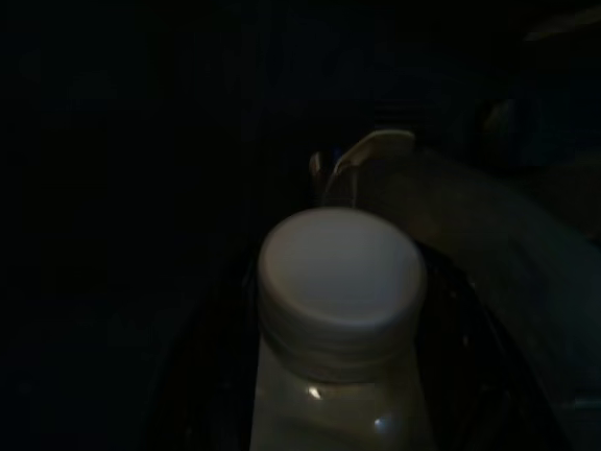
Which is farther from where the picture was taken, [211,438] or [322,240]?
[322,240]

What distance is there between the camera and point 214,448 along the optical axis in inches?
2.72

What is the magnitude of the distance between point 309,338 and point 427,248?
0.033 meters

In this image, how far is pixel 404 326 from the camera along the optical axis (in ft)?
0.270

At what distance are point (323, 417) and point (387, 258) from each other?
0.120 feet

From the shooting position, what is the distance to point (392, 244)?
9.2 cm

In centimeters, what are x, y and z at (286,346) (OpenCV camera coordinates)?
(-0.3, 2.4, 8.4)

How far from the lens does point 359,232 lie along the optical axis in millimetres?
95

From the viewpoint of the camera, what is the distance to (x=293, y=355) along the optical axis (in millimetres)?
85

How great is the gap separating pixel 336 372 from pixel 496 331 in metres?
0.031

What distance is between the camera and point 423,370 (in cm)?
8.5

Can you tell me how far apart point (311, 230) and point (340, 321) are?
0.083 feet

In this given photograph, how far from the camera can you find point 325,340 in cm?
8.0

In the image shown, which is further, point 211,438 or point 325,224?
point 325,224

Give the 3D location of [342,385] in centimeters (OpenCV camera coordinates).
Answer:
(0.9, 3.3, 8.7)

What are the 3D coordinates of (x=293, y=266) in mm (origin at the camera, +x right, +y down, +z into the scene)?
(-1, 8, 87)

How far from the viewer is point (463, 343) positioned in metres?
0.075

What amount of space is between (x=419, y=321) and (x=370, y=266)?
0.61 inches

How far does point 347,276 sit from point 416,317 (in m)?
0.016

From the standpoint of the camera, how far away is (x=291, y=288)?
0.083 metres
